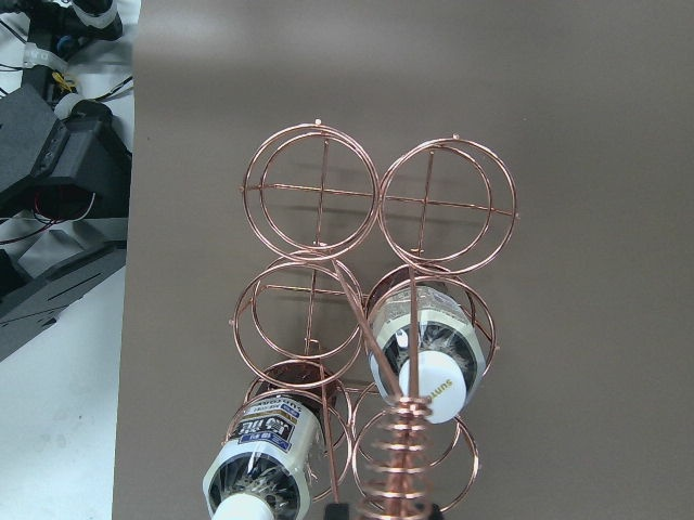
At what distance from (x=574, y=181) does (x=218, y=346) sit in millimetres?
354

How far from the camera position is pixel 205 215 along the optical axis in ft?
1.49

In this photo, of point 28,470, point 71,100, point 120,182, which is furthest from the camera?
point 28,470

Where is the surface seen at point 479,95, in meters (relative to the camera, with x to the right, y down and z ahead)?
(0.117, -0.148, 0.446)

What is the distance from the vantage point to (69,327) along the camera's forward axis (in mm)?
567

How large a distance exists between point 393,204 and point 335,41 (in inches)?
5.97

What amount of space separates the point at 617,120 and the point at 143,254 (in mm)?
440

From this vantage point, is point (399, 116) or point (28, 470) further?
point (28, 470)

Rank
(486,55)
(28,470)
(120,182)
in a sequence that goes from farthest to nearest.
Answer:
(28,470)
(120,182)
(486,55)

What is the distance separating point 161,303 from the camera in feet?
1.51

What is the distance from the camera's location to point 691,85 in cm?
44.3

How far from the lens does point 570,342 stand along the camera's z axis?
18.09 inches

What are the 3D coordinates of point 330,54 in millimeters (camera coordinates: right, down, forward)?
(-15, -184, 445)

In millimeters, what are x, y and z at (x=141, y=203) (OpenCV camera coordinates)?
(-185, -54, 454)

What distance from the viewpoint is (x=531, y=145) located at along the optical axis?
1.471 ft

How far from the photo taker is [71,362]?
56.9 cm

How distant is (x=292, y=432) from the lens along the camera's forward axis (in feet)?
1.04

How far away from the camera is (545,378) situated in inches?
18.18

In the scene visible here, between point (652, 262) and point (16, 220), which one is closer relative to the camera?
point (652, 262)

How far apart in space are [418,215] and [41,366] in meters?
0.46

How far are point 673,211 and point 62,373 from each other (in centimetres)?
65.0

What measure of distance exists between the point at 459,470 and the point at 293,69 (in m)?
0.40

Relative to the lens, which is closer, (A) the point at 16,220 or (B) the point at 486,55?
(B) the point at 486,55
